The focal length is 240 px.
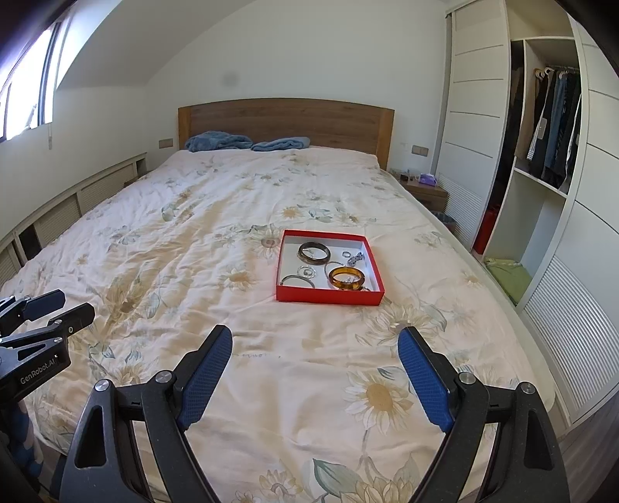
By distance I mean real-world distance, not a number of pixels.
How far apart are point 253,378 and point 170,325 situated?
0.618 ft

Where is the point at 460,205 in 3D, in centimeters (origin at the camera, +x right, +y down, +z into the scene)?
(113.4, -45.6, 158.0)

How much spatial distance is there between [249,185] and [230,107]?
1209 mm

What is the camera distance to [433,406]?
0.219 feet

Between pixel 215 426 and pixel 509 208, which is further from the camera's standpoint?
pixel 509 208

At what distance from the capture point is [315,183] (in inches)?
43.46

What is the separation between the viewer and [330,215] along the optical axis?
77.6cm

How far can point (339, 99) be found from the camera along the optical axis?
1.635 metres

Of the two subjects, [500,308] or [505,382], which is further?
[500,308]

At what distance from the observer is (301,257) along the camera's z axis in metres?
0.557

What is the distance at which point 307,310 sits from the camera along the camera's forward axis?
42.9 cm

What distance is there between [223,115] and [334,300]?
1957 mm

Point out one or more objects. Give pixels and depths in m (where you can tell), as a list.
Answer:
- dark bangle (313, 252)
- wooden headboard (286, 120): 1.693 m
- amber bangle (346, 278)
- red tray (329, 298): 0.442 m
- nightstand (424, 190): 1.706 m
- thin silver bangle (297, 279)

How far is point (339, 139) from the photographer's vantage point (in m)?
1.790

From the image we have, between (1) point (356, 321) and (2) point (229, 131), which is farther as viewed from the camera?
(2) point (229, 131)

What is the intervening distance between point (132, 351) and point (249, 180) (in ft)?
3.094

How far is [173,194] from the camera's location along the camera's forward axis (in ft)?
2.901

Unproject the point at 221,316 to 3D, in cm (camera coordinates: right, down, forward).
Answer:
(-16.9, 9.4, 40.0)
